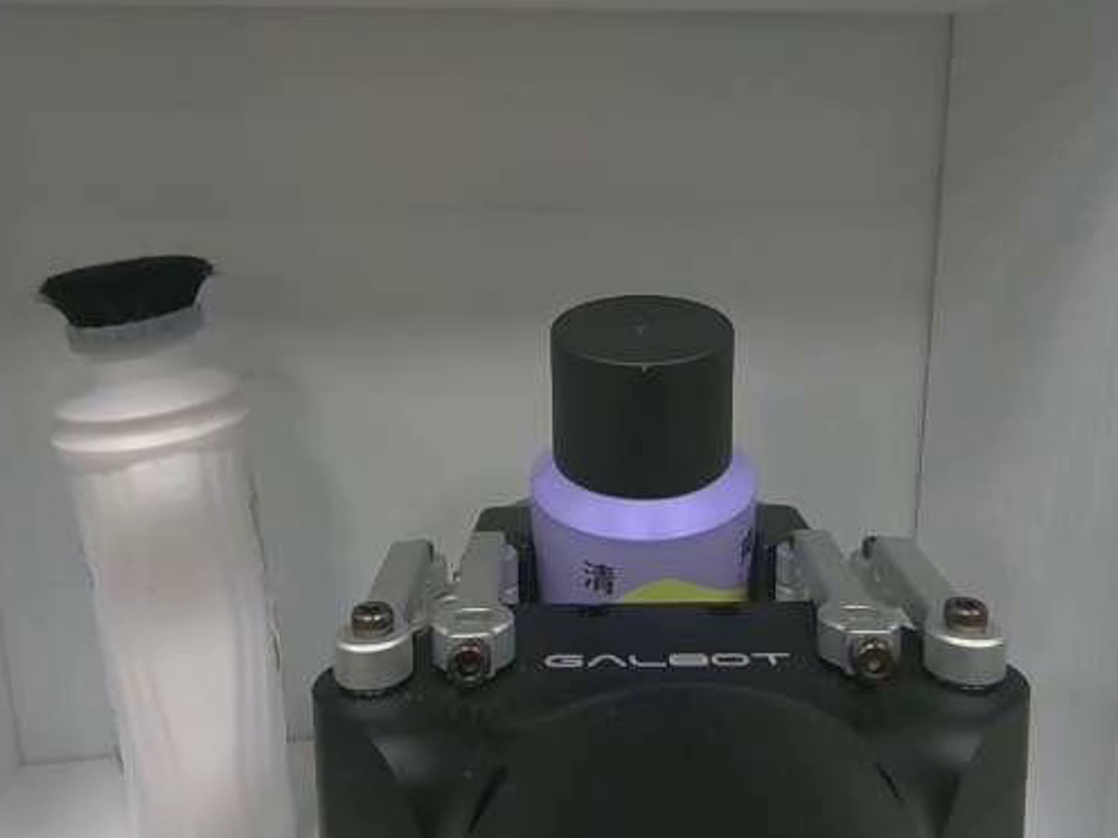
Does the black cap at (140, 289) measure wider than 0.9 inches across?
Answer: no
